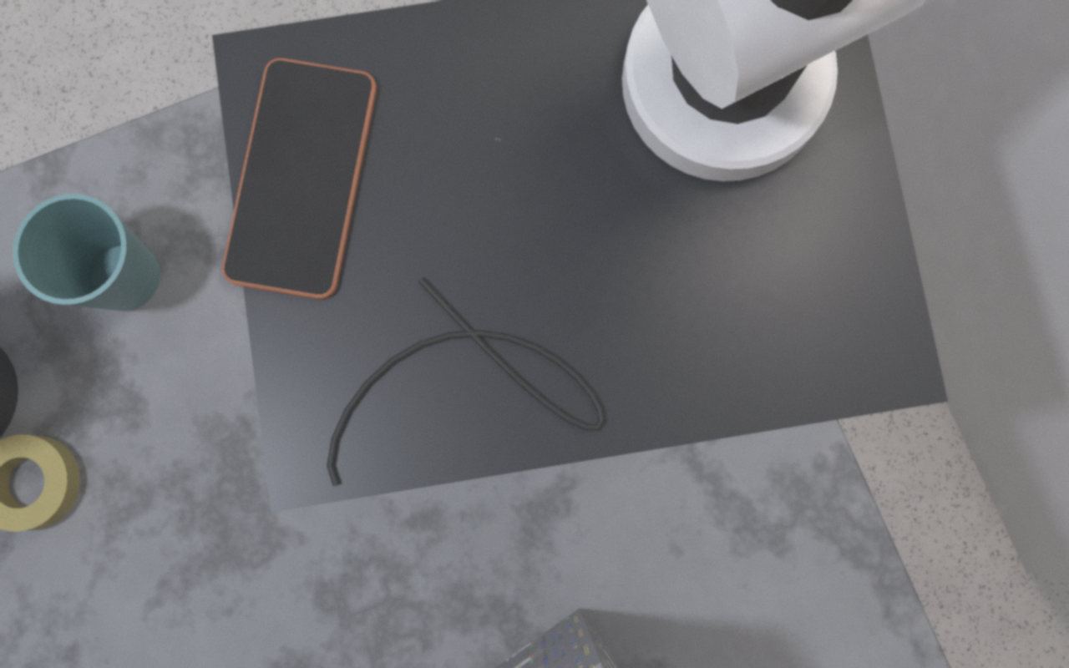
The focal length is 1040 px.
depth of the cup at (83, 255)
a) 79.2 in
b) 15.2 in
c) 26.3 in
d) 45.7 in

c)

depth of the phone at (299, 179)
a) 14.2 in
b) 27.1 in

b)

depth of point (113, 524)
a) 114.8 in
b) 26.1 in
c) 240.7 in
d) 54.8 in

b)

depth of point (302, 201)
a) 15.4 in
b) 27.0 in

b)

